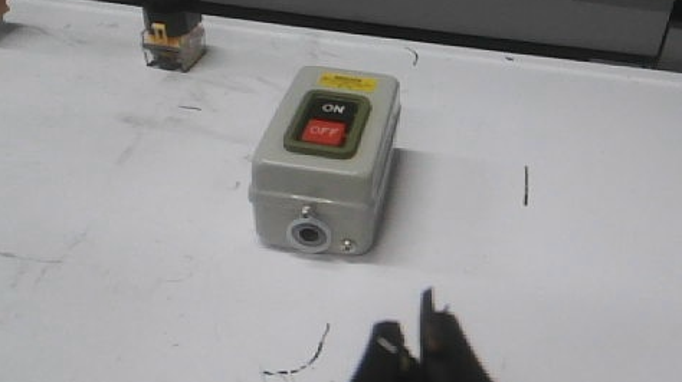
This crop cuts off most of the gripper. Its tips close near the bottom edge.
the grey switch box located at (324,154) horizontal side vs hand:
left
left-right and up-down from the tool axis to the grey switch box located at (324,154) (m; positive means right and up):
-0.040, -0.029
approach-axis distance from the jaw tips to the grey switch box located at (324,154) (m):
0.202
